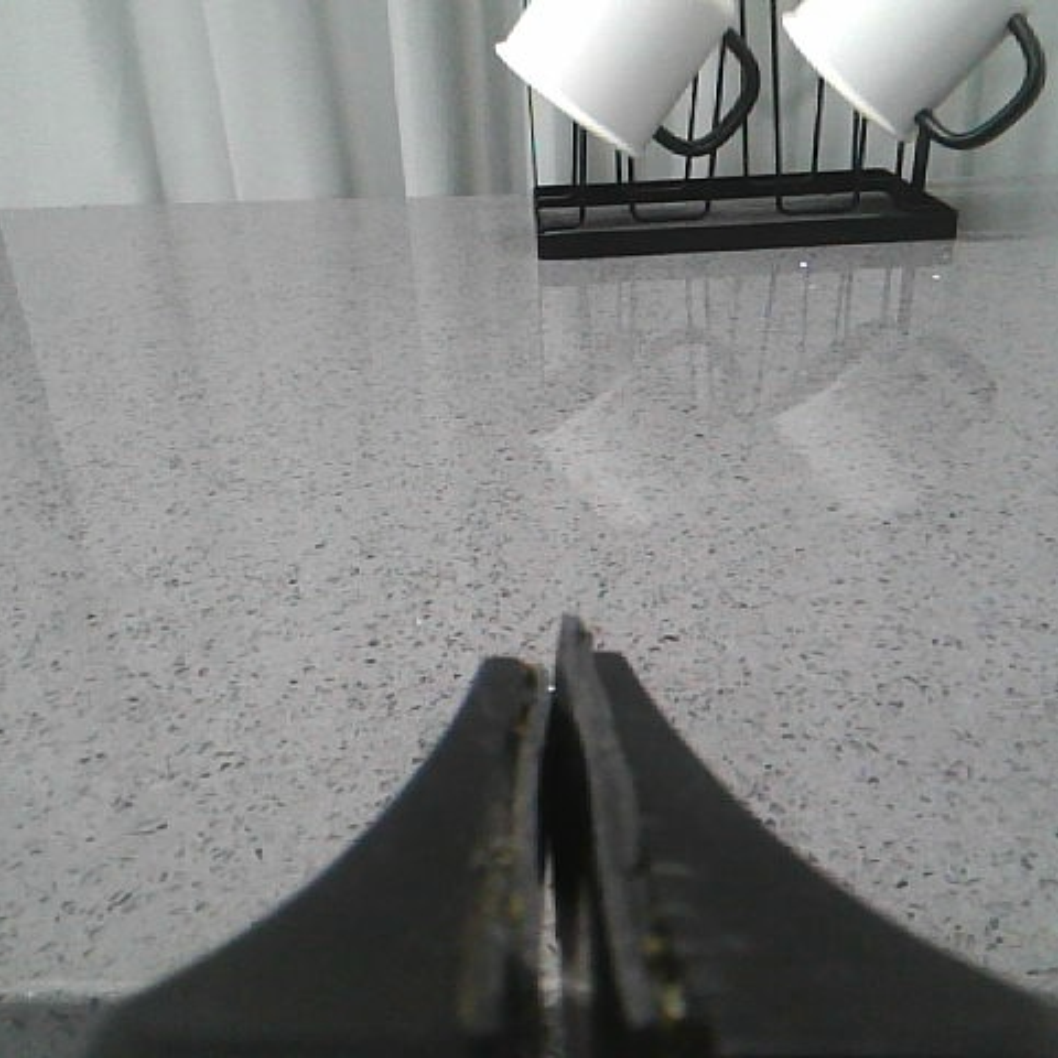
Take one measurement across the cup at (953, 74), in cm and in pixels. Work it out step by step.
Actual span ~ 10.4 cm
Opposite edges: (821, 74), (1043, 74)
Span in pixels = 1043 - 821 = 222 px
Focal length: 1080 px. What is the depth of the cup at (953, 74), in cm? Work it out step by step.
Depth = focal length * actual span / span in pixels = 1080 * 10.4 / 222 = 50.6 cm
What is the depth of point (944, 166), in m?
0.747
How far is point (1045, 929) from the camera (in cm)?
18.3
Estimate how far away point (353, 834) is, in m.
0.207
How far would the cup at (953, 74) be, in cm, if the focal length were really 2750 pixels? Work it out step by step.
Depth = focal length * actual span / span in pixels = 2750 * 10.4 / 222 = 128.8 cm
